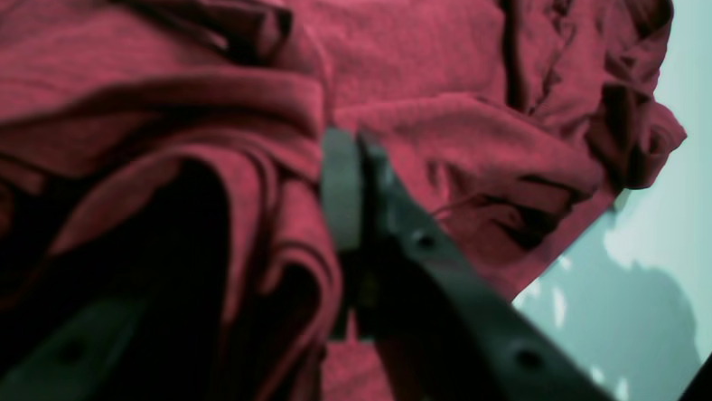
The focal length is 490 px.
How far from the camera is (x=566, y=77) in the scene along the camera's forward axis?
31.2 centimetres

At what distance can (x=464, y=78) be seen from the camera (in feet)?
0.87

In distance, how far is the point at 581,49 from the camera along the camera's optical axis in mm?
329

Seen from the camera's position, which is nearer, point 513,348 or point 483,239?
point 513,348

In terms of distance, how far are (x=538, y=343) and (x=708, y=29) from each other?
62.2cm

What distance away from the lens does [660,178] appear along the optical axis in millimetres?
413

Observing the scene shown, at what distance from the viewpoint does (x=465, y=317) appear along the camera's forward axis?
69mm

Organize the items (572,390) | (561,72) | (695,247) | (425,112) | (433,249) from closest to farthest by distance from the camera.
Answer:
(572,390), (433,249), (425,112), (561,72), (695,247)

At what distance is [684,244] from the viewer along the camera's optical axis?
418 millimetres

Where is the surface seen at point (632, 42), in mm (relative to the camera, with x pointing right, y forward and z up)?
(214, 402, 124)

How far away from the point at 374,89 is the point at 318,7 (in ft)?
0.14

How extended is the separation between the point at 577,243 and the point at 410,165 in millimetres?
169

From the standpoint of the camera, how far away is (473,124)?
0.23 meters

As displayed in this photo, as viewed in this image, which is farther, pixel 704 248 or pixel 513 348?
pixel 704 248

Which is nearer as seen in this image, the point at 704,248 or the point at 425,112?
the point at 425,112

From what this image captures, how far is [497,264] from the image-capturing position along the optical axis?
0.822 feet

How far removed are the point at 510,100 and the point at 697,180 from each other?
273 mm

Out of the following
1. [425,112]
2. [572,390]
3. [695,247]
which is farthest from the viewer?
[695,247]

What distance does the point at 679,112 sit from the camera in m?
0.46

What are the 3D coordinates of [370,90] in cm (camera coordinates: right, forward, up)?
(0.6, 22.0, 4.9)

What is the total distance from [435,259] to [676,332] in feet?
1.27

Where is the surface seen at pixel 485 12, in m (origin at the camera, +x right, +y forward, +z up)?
(0.072, 0.284, 0.106)

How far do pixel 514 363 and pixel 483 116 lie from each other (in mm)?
178
